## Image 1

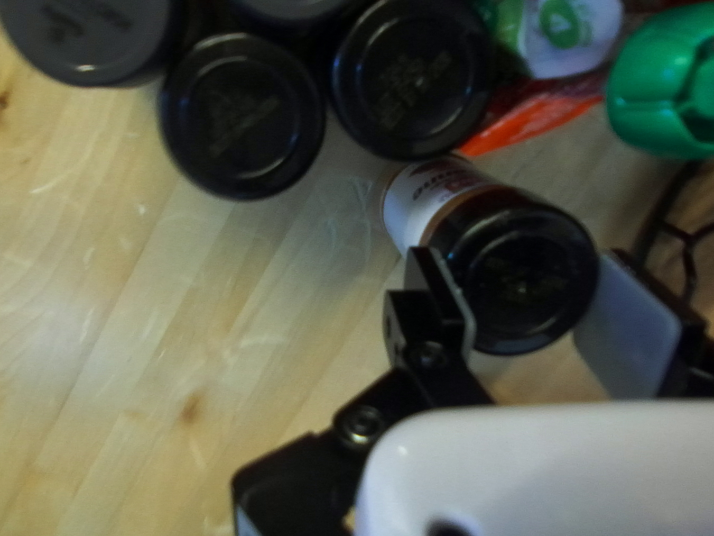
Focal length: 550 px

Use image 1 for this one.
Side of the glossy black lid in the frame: left.
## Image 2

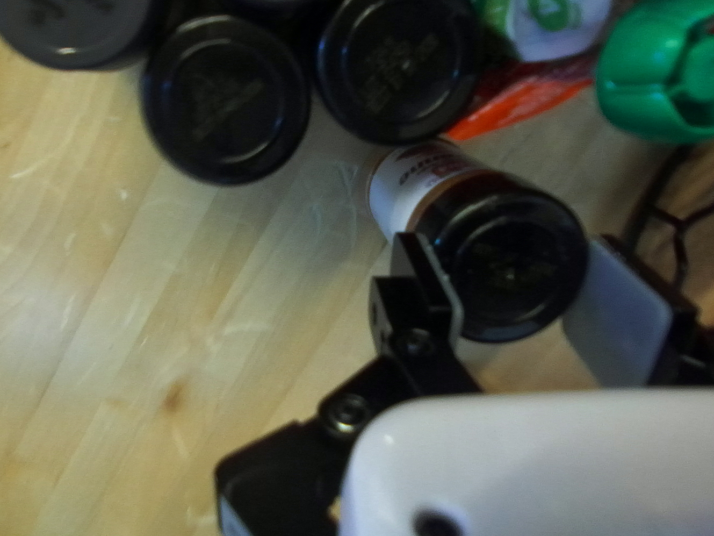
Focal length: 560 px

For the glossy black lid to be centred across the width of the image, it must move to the right.
